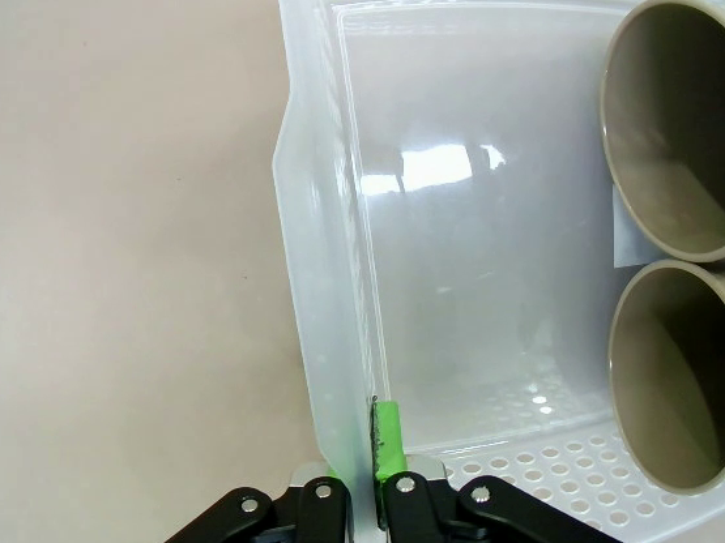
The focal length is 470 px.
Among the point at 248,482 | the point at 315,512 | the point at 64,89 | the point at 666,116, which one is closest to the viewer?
the point at 315,512

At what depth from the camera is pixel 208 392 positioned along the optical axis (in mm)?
214

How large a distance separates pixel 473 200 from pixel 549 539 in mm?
138

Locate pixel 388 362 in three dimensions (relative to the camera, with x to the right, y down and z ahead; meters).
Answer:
(0.011, 0.039, 0.202)

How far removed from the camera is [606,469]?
0.172 m

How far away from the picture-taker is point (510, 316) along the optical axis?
19.8 centimetres

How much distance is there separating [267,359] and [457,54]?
0.511ft

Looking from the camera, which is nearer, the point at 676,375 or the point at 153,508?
the point at 676,375

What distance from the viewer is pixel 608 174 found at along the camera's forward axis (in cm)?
18.5

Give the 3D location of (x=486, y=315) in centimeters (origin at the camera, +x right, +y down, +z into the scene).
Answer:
(5.3, 1.9, 19.8)

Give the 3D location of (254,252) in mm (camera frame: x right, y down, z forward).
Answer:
(-46, -8, 199)

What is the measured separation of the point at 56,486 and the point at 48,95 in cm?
23.3

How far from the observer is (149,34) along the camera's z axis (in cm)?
18.1

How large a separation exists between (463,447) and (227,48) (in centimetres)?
20.8

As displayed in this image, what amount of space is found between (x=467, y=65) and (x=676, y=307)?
0.133 metres

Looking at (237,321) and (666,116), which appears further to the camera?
(237,321)

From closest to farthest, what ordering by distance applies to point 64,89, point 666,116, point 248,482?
point 666,116 < point 64,89 < point 248,482

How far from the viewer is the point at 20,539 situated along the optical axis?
0.829 ft

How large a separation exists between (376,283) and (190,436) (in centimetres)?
12.4

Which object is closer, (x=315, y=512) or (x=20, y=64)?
(x=315, y=512)

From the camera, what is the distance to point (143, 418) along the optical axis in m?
0.219

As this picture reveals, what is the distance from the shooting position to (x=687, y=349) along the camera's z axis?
17.2cm

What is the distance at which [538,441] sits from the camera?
202 millimetres
